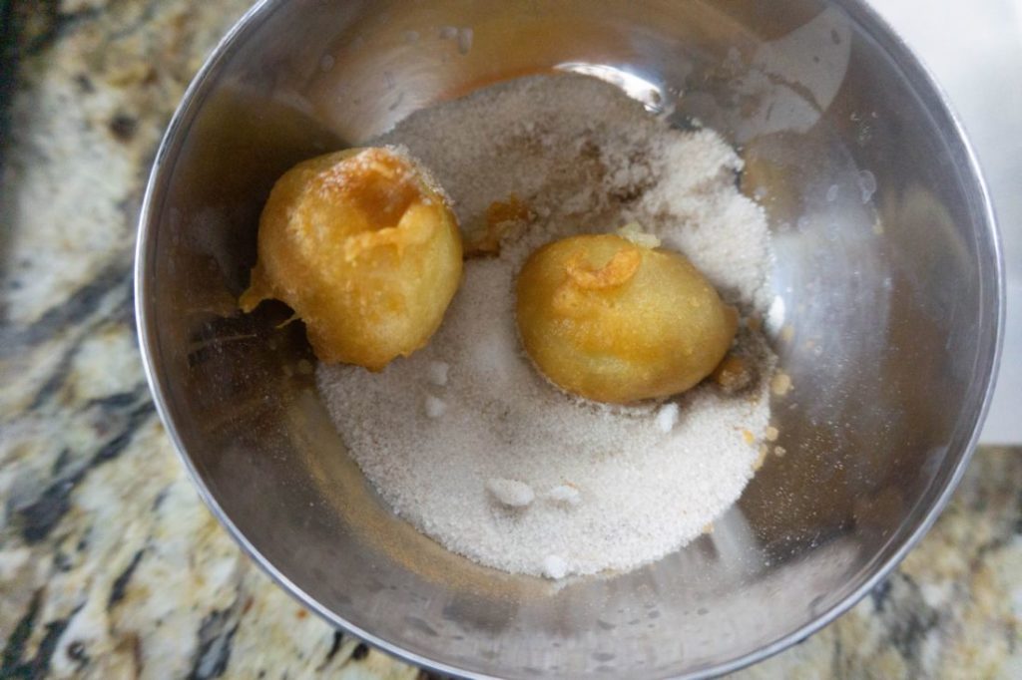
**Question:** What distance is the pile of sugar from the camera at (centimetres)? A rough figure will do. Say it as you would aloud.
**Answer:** Twenty-seven centimetres

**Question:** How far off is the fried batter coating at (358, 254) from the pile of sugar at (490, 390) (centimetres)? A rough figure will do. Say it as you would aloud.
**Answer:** Five centimetres

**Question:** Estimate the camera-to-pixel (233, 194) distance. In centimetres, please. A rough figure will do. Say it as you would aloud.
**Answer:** Twenty-four centimetres

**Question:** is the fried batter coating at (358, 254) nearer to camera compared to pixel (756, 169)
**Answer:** Yep

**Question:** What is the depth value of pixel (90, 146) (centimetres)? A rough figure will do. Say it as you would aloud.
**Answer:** Twenty-seven centimetres

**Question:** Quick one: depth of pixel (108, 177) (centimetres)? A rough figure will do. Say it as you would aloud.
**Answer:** Twenty-seven centimetres

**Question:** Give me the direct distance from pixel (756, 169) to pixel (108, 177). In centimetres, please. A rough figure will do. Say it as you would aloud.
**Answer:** Fifteen centimetres

